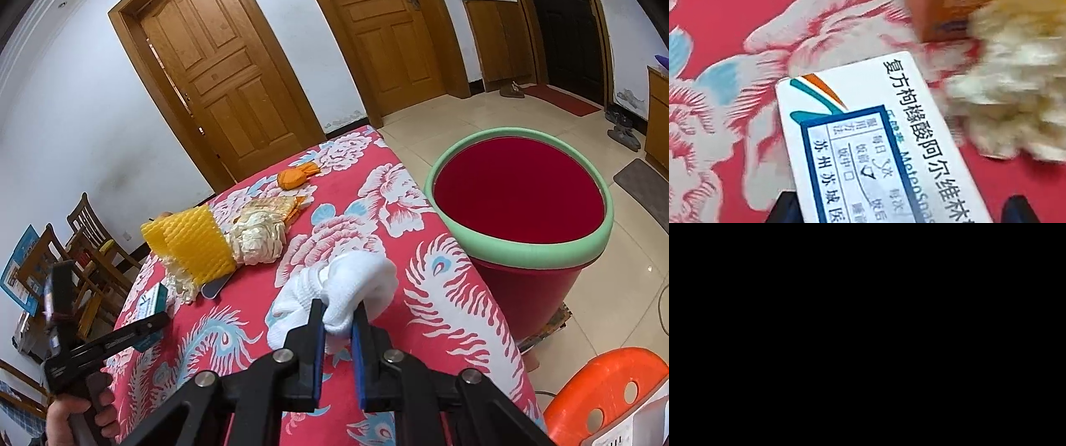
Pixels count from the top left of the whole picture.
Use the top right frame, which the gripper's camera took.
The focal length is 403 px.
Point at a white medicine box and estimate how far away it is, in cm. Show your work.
Location: (891, 189)
Edge pixels: (802, 221), (966, 167)
Apparent span = sqrt((966 - 802)**2 + (221 - 167)**2) = 173 px
Physical span ~ 4.9 cm
Distance from the camera = focal length * physical span / apparent span = 403 * 4.9 / 173 = 11.4 cm
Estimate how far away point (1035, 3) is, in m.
0.13
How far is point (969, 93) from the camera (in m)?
0.15
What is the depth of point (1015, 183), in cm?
15.8
